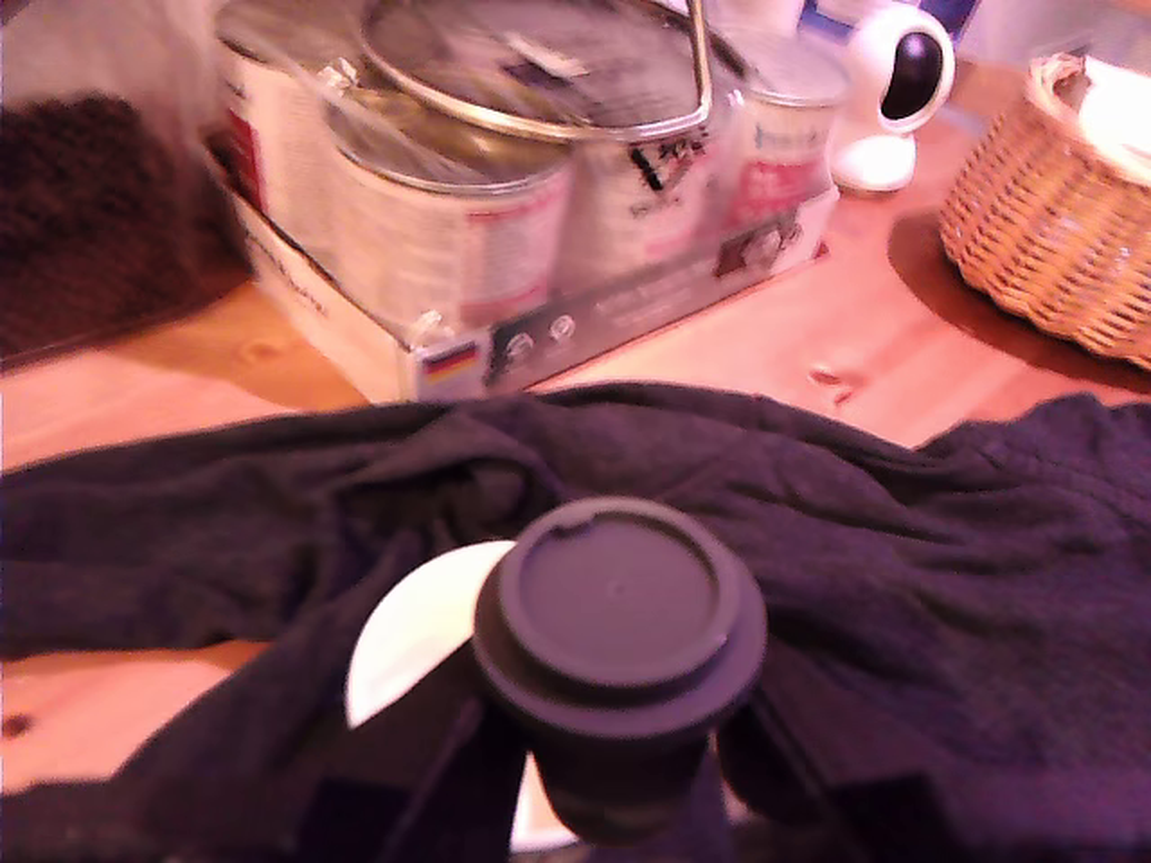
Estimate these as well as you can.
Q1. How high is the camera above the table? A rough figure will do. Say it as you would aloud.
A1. Twenty-seven centimetres

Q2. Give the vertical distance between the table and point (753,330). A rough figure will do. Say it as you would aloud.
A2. Zero centimetres

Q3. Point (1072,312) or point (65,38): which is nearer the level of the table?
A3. Point (1072,312)

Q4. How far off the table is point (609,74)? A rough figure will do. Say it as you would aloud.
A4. Twelve centimetres

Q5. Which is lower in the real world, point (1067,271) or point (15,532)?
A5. Point (15,532)

